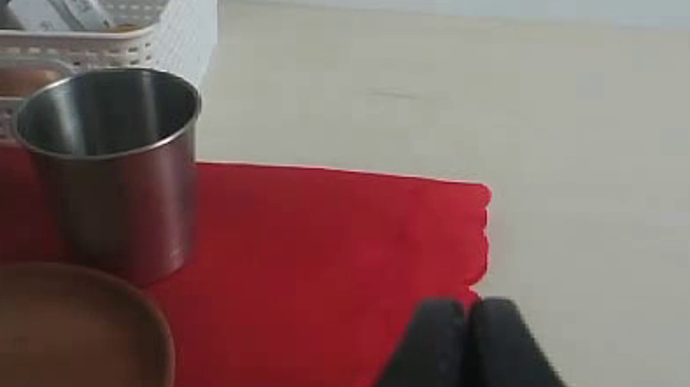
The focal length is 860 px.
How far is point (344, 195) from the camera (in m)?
0.451
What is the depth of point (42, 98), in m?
0.389
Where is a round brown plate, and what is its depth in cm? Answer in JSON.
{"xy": [37, 365], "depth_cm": 34.7}
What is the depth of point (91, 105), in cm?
41.0
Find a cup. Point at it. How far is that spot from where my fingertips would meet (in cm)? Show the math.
Where the fingertips would meet: at (472, 362), depth ≈ 12.0 cm
Cup: at (107, 133), depth ≈ 41.7 cm
Forward = object depth - fingertip depth = 41.7 - 12.0 = 29.7 cm
Right of the fingertips ≈ -17.1 cm
Down from the fingertips ≈ -2.7 cm
Distance = sqrt(forward^2 + right^2 + down^2) = sqrt(29.7^2 + (-17.1)^2 + (-2.7)^2) = 34.4 cm
